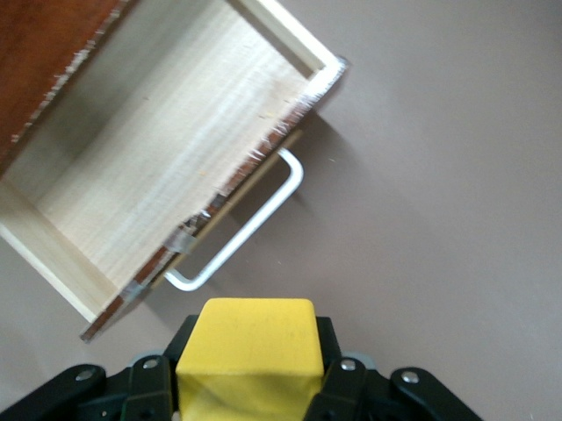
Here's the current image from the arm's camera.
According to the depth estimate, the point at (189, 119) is 339 millimeters from the camera.
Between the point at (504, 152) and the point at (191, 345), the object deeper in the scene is the point at (504, 152).
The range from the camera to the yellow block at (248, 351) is 123 millimeters.
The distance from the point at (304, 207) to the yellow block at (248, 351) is 332 millimeters.
